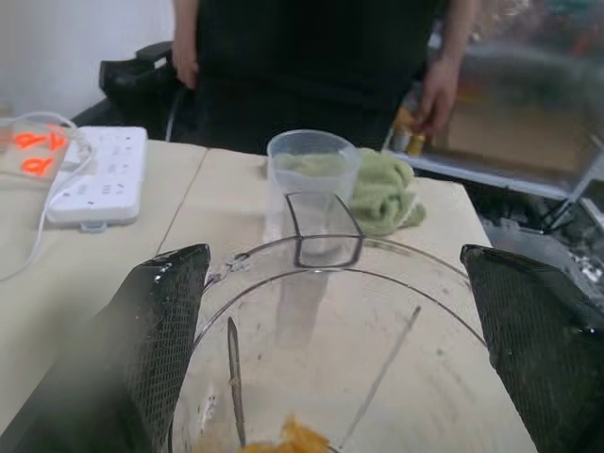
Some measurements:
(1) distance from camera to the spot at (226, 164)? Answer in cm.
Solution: 50.8 cm
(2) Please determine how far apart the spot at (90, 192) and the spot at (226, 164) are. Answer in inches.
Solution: 7.0 in
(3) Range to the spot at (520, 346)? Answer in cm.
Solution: 7.4 cm
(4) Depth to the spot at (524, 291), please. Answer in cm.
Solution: 7.3 cm
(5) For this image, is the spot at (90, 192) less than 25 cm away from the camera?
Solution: no
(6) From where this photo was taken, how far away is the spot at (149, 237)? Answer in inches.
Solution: 15.1 in
